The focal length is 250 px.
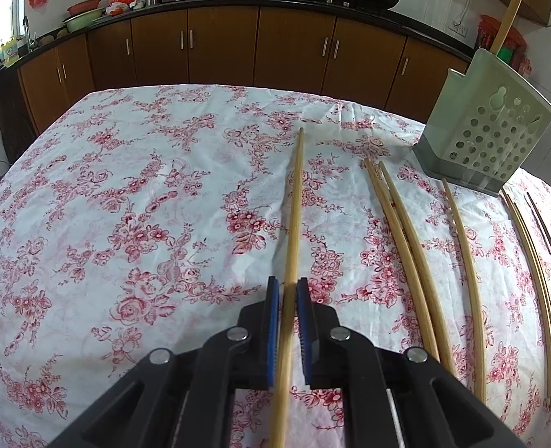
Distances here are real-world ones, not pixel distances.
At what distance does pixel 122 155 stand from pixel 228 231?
13.3 cm

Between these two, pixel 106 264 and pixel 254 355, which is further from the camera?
pixel 106 264

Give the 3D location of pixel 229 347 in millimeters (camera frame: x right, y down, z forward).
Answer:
(-15, 39, 71)

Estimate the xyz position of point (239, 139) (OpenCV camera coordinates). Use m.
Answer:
(-0.032, -0.074, 0.212)

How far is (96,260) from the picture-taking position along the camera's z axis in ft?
0.409

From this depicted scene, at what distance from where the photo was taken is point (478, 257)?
15.4cm

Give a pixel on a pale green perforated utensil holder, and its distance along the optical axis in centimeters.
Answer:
(487, 134), 16.2 centimeters

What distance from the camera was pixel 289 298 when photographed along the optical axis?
122 millimetres

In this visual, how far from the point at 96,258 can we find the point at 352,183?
0.628 ft

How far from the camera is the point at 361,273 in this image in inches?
5.47

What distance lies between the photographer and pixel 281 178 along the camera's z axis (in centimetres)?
18.4

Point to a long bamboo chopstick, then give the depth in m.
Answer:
[295, 212], 0.159 m

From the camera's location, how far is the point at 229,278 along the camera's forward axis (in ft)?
0.428

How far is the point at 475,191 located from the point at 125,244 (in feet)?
1.077

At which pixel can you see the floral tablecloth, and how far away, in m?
(124, 212), 0.149 m

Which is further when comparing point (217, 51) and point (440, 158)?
point (217, 51)

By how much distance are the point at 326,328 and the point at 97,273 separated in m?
0.130

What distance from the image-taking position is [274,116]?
0.246 metres

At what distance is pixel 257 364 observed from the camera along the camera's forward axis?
2.70 inches
